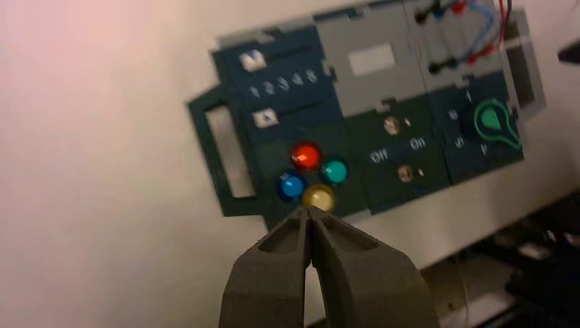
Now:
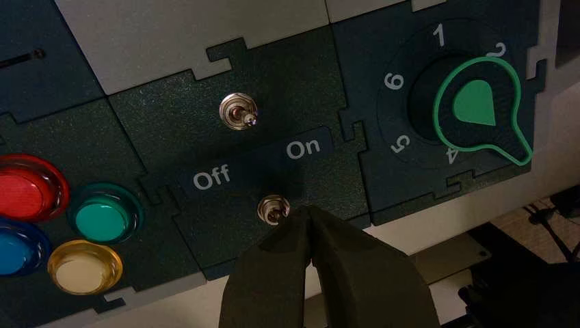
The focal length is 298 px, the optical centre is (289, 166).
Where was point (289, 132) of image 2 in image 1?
[411, 136]
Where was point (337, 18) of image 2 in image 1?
[429, 92]
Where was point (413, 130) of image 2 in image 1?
[464, 136]
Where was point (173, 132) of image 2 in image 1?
[366, 134]
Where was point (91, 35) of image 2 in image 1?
[342, 96]
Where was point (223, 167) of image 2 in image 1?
[384, 149]
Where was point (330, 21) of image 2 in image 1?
[426, 93]
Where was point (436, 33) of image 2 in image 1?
[467, 96]
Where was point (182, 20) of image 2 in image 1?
[374, 91]
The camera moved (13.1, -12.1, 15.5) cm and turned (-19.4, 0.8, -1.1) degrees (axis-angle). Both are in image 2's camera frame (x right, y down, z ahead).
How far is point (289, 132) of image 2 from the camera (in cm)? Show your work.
Match in image 1: (411, 136)
Lens distortion: small
With the camera's turn undone = (411, 136) rotated by (19.4, -0.8, 1.1) degrees = (419, 29)
Disparity in x = 419 - 289 = 130 px
Pixels from centre = 419 - 289 = 130 px
Depth = (focal length * move right - pixels from centre * move ahead) / disparity = (298 * 13.1 - 130 * 15.5) / 130 = (3903.8 - 2015) / 130 = 1888.8 / 130 = 14.5 cm
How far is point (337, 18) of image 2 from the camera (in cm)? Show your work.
Match in image 1: (429, 92)
Lens distortion: small
With the camera's turn undone = (429, 92) rotated by (19.4, -0.8, 1.1) degrees = (448, -26)
Disparity in x = 448 - 337 = 111 px
Pixels from centre = 448 - 289 = 159 px
Depth = (focal length * move right - pixels from centre * move ahead) / disparity = (298 * 13.1 - 159 * 15.5) / 111 = (3903.8 - 2464.5) / 111 = 1439.3 / 111 = 13.0 cm
